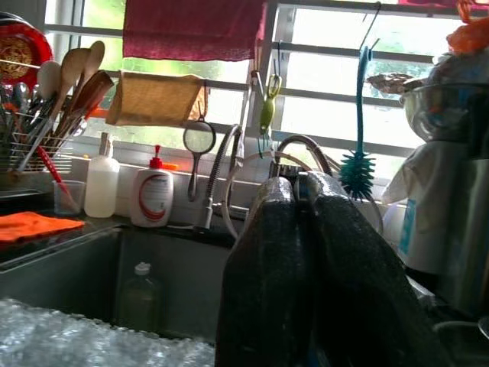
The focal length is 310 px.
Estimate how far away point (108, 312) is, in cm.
67.5
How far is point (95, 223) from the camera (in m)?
0.67
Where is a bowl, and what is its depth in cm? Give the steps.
Position in the image: (440, 111)
Endpoints: (405, 112), (483, 112)
Apparent size = 483 − 405 = 78 px
True size ≈ 13.7 cm
Depth = focal length × true size / apparent size = 310 × 13.7 / 78 = 54.4 cm
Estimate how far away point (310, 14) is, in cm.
71.3
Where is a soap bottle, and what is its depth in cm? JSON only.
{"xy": [102, 177], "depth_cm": 72.5}
